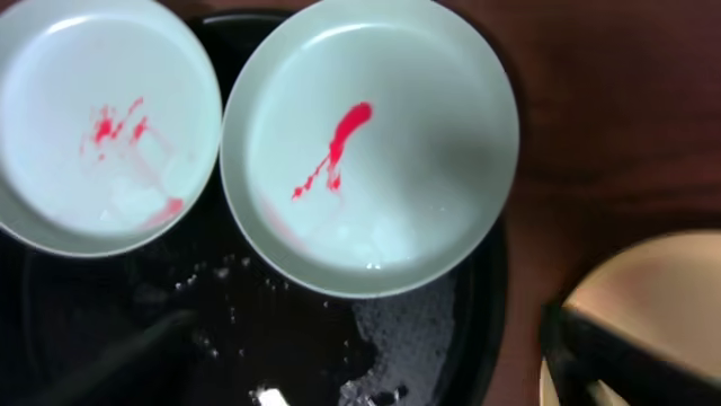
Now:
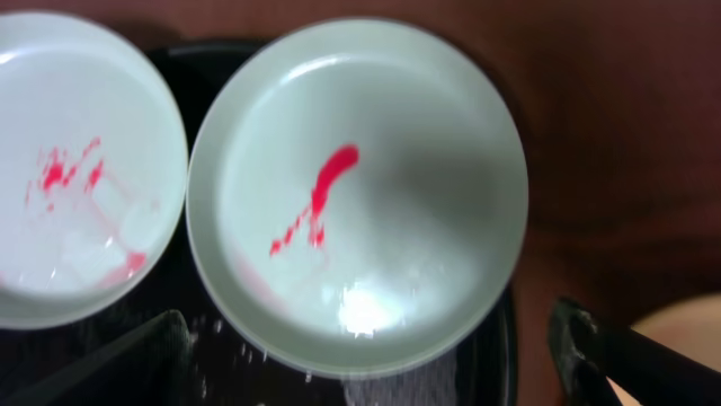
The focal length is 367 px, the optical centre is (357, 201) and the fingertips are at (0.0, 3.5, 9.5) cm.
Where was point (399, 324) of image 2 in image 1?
[404, 258]
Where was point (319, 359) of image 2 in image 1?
[335, 285]
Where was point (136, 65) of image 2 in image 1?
[176, 33]
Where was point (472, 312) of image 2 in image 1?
[467, 246]
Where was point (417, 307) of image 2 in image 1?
[419, 244]
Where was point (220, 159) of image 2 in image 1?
[250, 115]
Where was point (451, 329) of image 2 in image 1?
[448, 261]
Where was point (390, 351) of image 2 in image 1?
[395, 279]
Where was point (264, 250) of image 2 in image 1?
[287, 196]
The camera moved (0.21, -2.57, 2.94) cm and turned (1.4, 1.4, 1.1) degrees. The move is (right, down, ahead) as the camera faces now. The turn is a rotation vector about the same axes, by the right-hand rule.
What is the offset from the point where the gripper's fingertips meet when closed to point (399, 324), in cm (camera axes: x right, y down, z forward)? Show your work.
Match in image 1: (404, 258)
Lens distortion: small
With the camera's turn undone = (404, 258) rotated by (-1.4, -1.4, -1.1) degrees = (396, 266)
Shift in y = 266 − 324 = -58 px
Pixels from centre = 266 − 201 = 65 px
Depth = (focal length × move down − pixels from centre × move ahead) / shift = (367 × (-2.57) − 65 × 2.94) / (-58) = (-943.19 − 191.1) / (-58) = -1134.29 / (-58) = 19.6 cm
Right of the camera = (x − centre x) × depth / focal length = (399 − 357) × 19.6 / 367 = 2.2 cm
Down from the camera = (y − centre y) × depth / focal length = (324 − 201) × 19.6 / 367 = 6.6 cm
Offset = (right, down, depth) − fingertips = (2.2, 6.6, 19.6) − (0.0, 3.5, 9.5) = (2.2, 3.1, 10.1) cm
Would the fingertips close on that exact spot? no
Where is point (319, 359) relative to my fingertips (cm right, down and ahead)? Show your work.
Match in image 1: (335, 285)
Lens distortion: small
With the camera's turn undone = (335, 285) rotated by (-1.4, -1.4, -1.1) degrees = (328, 295)
Shift in y = 295 − 359 = -64 px
Pixels from centre = 295 − 201 = 94 px
Depth = (focal length × move down − pixels from centre × move ahead) / shift = (367 × (-2.57) − 94 × 2.94) / (-64) = (-943.19 − 276.36) / (-64) = -1219.55 / (-64) = 19.1 cm
Right of the camera = (x − centre x) × depth / focal length = (319 − 357) × 19.1 / 367 = -2.0 cm
Down from the camera = (y − centre y) × depth / focal length = (359 − 201) × 19.1 / 367 = 8.2 cm
Offset = (right, down, depth) − fingertips = (-2.0, 8.2, 19.1) − (0.0, 3.5, 9.5) = (-2.0, 4.7, 9.6) cm
Would the fingertips close on that exact spot? no
